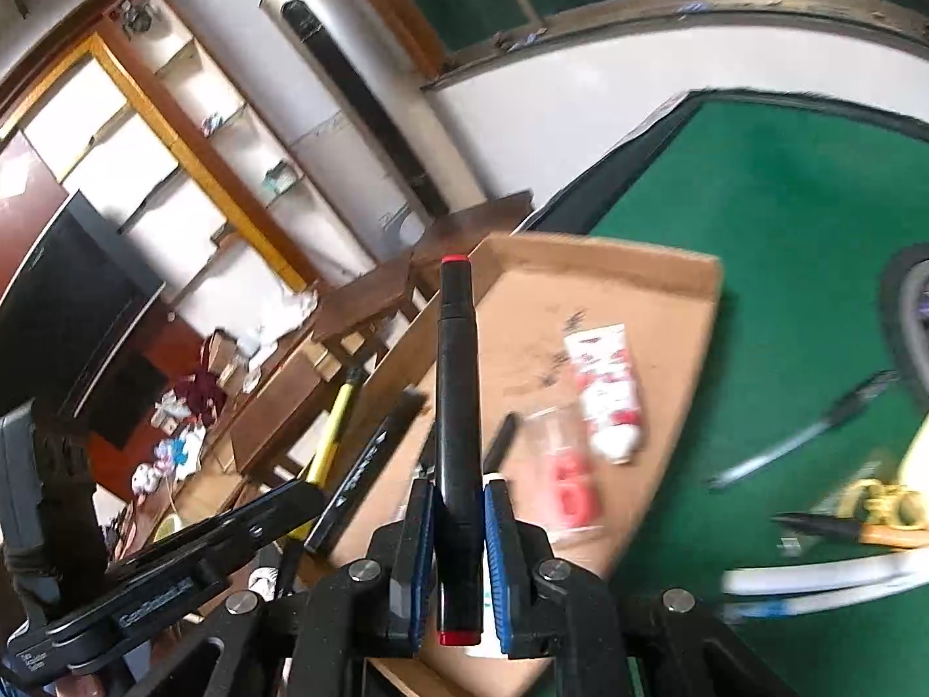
Does this frame include the black red-capped marker? yes
